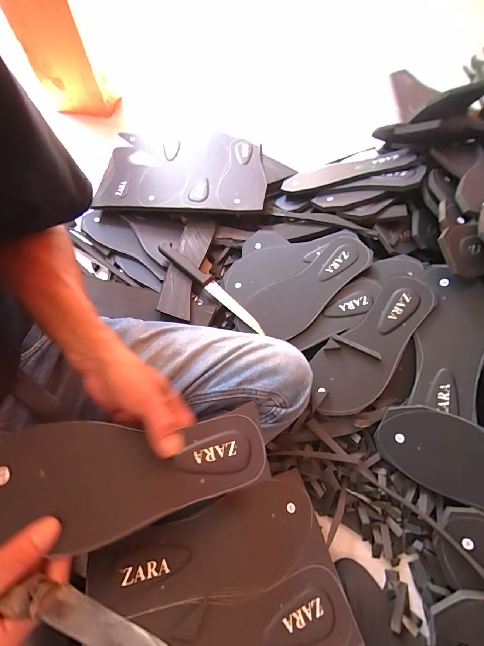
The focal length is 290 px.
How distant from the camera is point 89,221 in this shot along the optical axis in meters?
0.602

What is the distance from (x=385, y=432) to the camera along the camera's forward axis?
0.403 metres

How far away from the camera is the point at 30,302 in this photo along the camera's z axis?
301 mm

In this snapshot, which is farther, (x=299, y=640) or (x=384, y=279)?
(x=384, y=279)

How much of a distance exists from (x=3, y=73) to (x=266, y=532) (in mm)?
489

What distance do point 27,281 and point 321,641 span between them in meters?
0.476

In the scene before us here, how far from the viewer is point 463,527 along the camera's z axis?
338mm

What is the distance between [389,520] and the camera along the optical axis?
386 millimetres

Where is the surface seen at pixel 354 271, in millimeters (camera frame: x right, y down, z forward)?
(183, -85, 467)

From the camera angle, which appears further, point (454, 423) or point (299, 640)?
point (454, 423)

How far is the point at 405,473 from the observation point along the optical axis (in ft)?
1.277

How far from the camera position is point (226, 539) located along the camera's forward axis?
32.9 centimetres

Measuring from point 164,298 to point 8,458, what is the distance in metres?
0.309

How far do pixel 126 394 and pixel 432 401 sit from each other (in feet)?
1.307

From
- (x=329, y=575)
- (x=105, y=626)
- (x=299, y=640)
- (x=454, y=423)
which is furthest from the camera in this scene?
(x=454, y=423)

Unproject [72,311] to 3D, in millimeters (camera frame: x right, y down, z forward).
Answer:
(-173, -11, 291)

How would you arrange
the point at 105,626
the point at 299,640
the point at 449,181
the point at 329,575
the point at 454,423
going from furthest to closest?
the point at 449,181 → the point at 454,423 → the point at 329,575 → the point at 299,640 → the point at 105,626

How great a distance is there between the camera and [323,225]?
0.536m

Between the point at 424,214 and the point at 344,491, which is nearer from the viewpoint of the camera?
the point at 344,491

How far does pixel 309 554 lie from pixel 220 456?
0.172 m

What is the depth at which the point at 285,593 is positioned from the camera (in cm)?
30.7

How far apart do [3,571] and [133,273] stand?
1.492 feet

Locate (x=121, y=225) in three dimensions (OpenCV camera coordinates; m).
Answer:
(-0.255, -0.207, 0.606)
